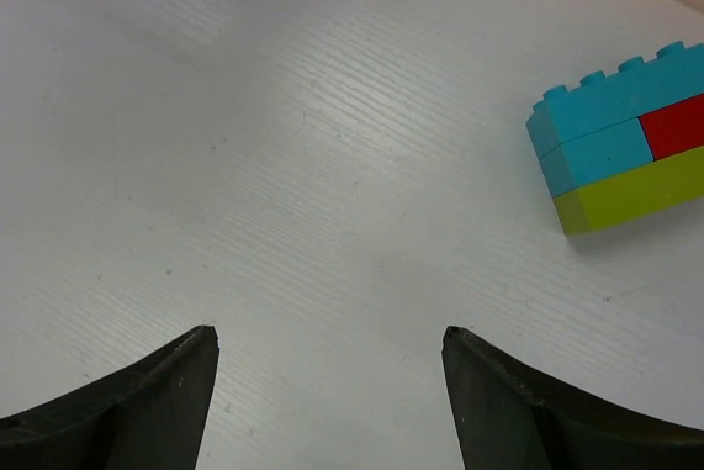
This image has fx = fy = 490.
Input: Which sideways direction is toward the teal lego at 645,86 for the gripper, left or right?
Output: right
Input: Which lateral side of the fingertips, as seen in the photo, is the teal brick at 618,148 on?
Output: right
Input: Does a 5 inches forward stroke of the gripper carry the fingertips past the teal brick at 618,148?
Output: yes
